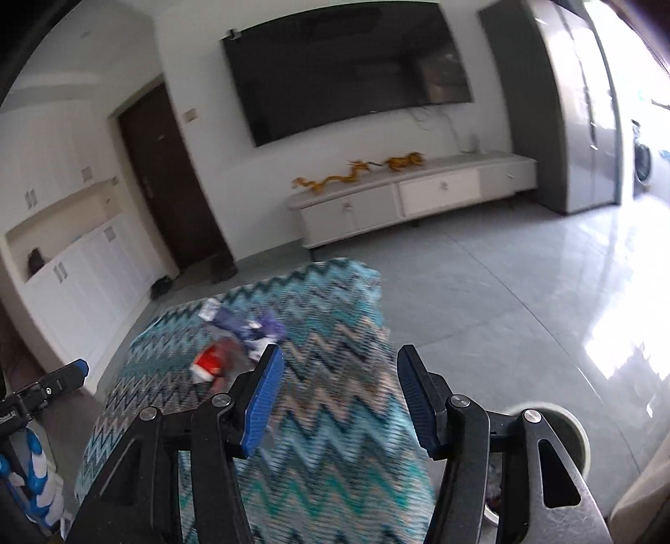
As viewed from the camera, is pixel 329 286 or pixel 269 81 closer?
pixel 329 286

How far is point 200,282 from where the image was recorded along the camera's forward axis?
2.04 m

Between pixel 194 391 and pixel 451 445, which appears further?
pixel 194 391

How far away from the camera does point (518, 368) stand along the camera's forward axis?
67.2 centimetres

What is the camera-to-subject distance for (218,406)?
7.4 cm

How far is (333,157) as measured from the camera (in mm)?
1557

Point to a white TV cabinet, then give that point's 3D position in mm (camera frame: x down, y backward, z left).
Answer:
[419,197], at (-549, -1499, -496)

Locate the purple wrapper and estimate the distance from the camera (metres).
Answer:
[256,329], 0.362 metres

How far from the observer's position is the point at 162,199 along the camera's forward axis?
210.4 cm

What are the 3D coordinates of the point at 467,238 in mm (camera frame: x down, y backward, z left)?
(-282, -1419, -775)

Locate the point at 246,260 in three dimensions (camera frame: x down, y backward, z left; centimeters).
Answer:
(-19.4, -191.1, 73.1)

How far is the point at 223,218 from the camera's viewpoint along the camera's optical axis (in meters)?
1.73

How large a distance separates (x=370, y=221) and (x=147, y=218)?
7.575ft

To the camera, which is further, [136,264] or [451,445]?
[136,264]

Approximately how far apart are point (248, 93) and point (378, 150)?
949 mm

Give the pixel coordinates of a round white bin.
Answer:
[580, 435]

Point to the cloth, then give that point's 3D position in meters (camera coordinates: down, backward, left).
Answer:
(327,419), at (0.153, -0.266, 0.015)

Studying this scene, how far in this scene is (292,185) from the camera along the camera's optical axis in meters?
1.54

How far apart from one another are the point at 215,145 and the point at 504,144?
222.1 centimetres

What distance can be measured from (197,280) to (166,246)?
2.532ft

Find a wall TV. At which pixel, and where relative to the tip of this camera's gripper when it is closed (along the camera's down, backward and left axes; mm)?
[348,71], offset (-1389, -1093, -50)

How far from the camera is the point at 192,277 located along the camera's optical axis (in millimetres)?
2210

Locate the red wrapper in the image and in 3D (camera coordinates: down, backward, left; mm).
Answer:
[208, 364], at (122, -347, 201)
